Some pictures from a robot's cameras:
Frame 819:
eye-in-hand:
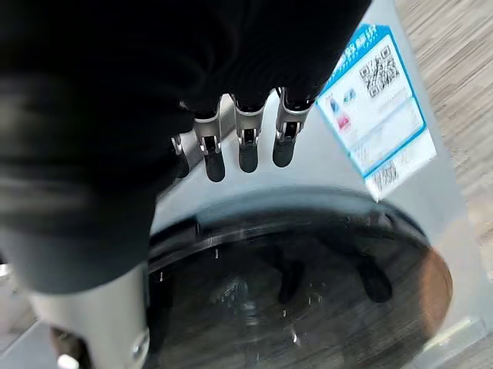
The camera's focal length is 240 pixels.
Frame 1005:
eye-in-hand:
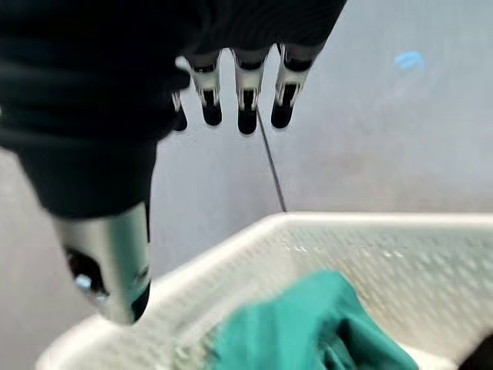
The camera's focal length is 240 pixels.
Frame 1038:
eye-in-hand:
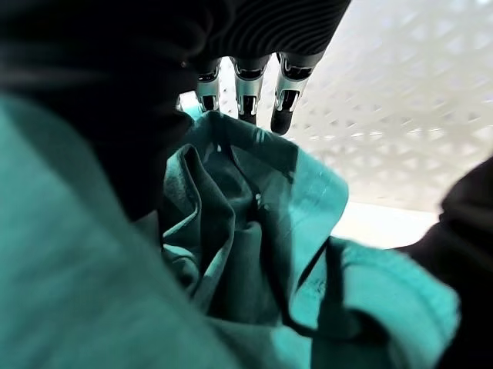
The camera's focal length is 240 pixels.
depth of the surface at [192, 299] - 9 centimetres.
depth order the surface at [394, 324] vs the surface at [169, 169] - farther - The surface at [169, 169].
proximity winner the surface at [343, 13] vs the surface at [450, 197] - The surface at [343, 13].
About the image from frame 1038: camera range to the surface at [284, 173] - 13 centimetres.
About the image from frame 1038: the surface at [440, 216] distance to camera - 12 centimetres.
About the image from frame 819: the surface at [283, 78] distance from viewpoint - 8 centimetres.
